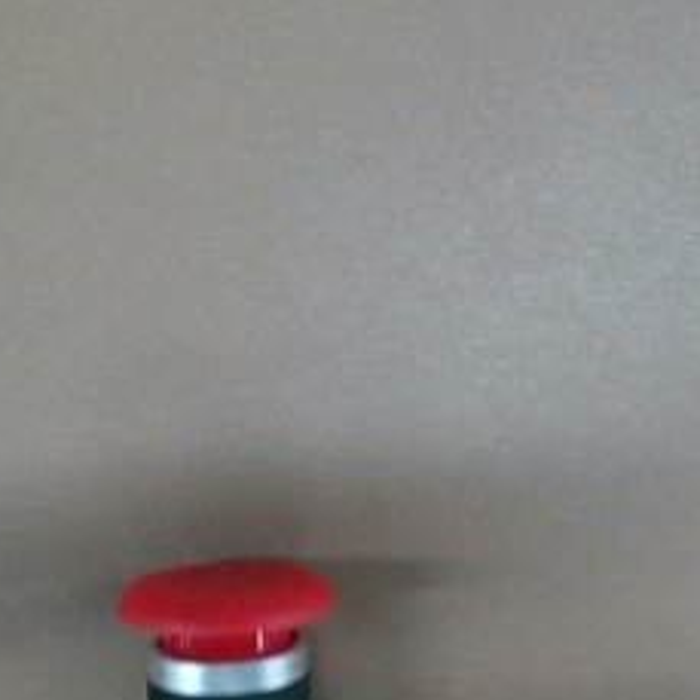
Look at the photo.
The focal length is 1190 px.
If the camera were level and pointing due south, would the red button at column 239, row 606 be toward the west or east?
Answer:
east
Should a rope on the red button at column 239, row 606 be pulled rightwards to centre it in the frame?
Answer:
yes
